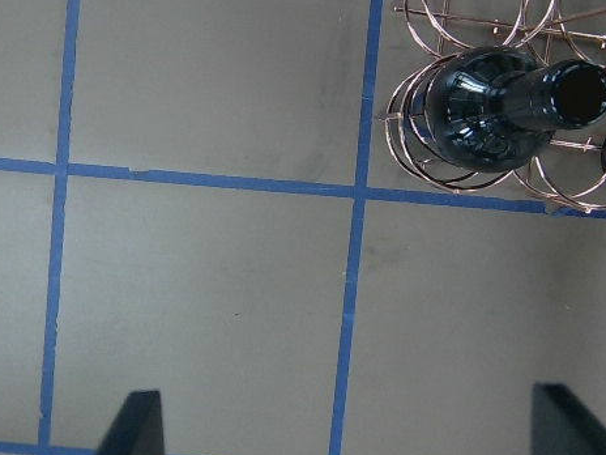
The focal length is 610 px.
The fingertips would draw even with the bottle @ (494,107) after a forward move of 6.2 in.
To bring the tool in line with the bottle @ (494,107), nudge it right.
